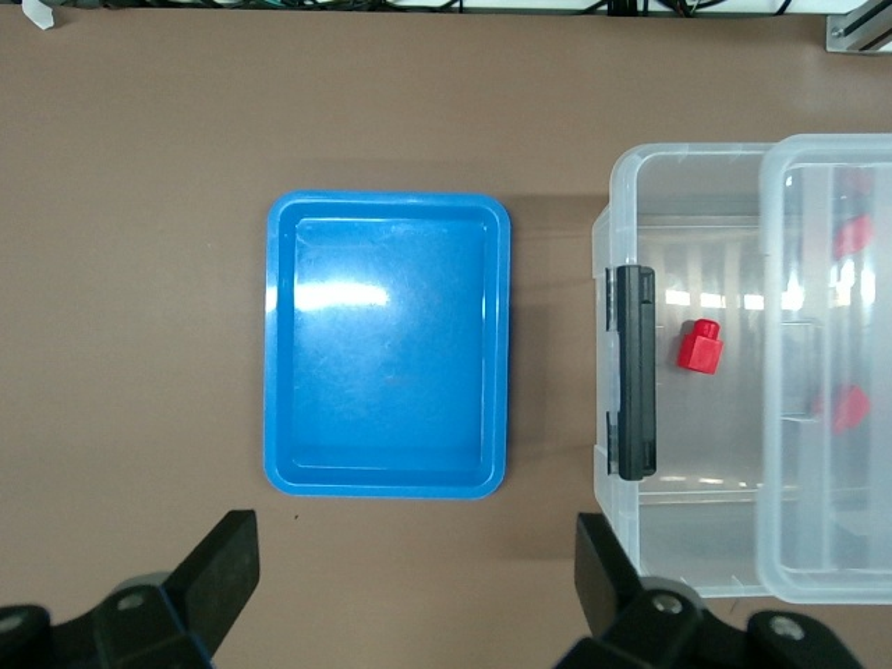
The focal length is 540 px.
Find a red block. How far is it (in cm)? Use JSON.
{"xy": [701, 347], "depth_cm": 58.5}
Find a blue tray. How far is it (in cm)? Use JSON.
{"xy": [385, 400], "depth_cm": 62.2}
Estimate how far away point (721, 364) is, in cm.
62.0
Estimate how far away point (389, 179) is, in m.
0.62
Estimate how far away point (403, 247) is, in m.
0.62
